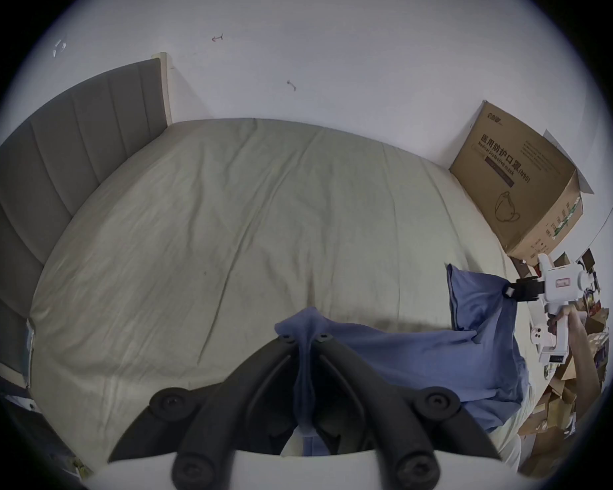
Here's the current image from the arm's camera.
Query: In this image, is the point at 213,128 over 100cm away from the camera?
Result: no
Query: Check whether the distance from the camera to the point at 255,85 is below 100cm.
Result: yes
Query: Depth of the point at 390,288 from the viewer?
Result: 28cm
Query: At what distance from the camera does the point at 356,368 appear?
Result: 6cm
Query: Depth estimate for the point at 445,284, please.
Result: 31cm
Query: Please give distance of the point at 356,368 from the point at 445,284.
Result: 36cm
